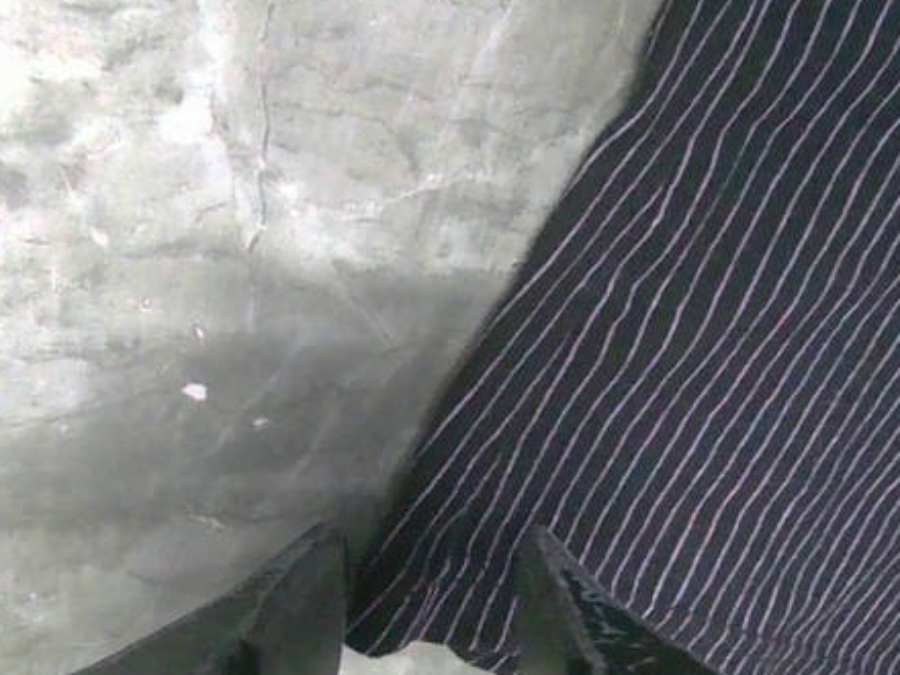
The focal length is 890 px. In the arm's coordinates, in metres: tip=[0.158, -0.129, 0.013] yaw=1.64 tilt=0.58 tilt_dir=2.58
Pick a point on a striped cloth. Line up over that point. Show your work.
Striped cloth: at (888, 387)
Where the gripper would land: (414, 518)
Gap right in the picture ≈ 0.099 m
Gap up in the picture ≈ 0.013 m
Picture right, in the arm's axes = (cos(yaw), sin(yaw)) = (cos(1.64), sin(1.64)) = (-0.069, 0.998)
Picture up, in the arm's axes = (-sin(yaw), cos(yaw)) = (-0.998, -0.069)
Move = gap right · picture right + gap up · picture up = 0.099 · (-0.069, 0.998) + 0.013 · (-0.998, -0.069) = (-0.020, 0.098) m
Target = tip + move = (0.158, -0.129) + (-0.020, 0.098) = (0.138, -0.031) m
Length of the move = √((-0.020)² + 0.098²) = 0.100 m
Lined up before moving (within 0.02 m)? 0.100 ≥ 0.02, so no
